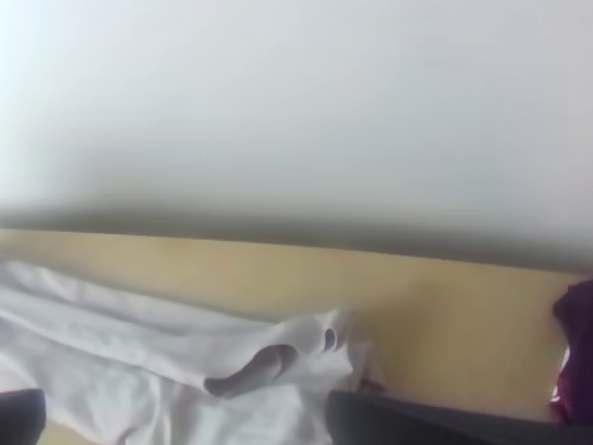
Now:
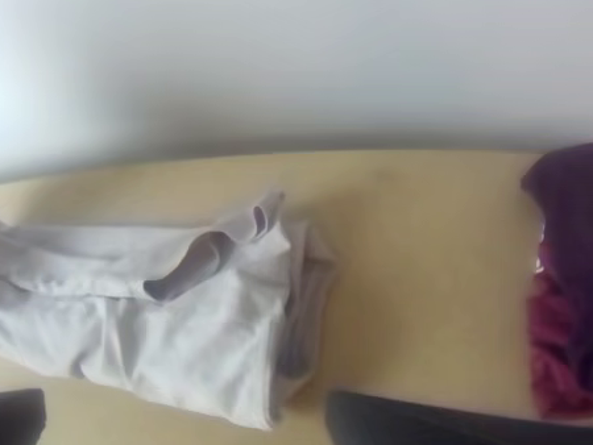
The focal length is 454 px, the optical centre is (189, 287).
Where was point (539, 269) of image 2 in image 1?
[555, 398]
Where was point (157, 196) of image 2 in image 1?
[199, 278]
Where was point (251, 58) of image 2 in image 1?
[306, 145]
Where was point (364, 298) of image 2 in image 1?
hidden
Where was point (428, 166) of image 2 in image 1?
[467, 281]
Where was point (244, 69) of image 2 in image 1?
[298, 155]
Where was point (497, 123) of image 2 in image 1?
[535, 232]
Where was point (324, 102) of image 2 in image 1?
[372, 196]
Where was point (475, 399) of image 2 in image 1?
out of view
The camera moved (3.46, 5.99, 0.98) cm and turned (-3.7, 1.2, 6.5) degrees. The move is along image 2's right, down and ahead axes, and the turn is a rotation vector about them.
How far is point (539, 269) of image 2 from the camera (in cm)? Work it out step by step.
In image 1: (555, 398)
Lens distortion: too large to triangulate
Depth by eye ≈ 31.5 cm
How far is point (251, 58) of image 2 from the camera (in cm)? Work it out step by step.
In image 1: (306, 145)
Lens distortion: too large to triangulate
Depth by eye ≈ 50.4 cm
